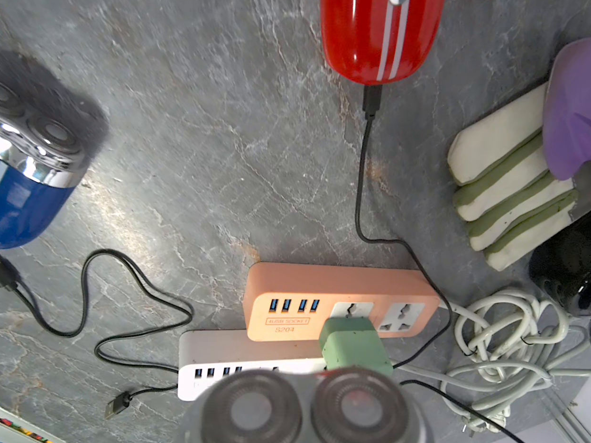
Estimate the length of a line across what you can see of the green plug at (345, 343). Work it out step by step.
Actual size ≈ 4.7 cm
Edges: (319, 341), (384, 347)
Size in pixels = √((384 − 319)² + (347 − 341)²) = 65 px
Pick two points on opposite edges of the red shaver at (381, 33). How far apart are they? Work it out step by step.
Actual size ≈ 5.1 cm
Edges: (322, 33), (436, 33)
Size in pixels = 436 − 322 = 114 px
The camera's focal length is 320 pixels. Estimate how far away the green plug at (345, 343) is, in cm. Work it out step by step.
Depth = focal length × actual size ÷ size in pixels = 320 × 4.7 ÷ 65 = 23.1 cm
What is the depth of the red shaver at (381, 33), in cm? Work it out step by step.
Depth = focal length × actual size ÷ size in pixels = 320 × 5.1 ÷ 114 = 14.3 cm
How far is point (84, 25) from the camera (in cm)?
13.9
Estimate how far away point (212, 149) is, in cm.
18.2
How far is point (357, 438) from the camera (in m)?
0.061
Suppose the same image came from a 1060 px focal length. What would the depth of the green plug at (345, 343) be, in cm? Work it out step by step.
Depth = focal length × actual size ÷ size in pixels = 1060 × 4.7 ÷ 65 = 76.6 cm
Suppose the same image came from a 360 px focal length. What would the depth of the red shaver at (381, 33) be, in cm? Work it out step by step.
Depth = focal length × actual size ÷ size in pixels = 360 × 5.1 ÷ 114 = 16.1 cm
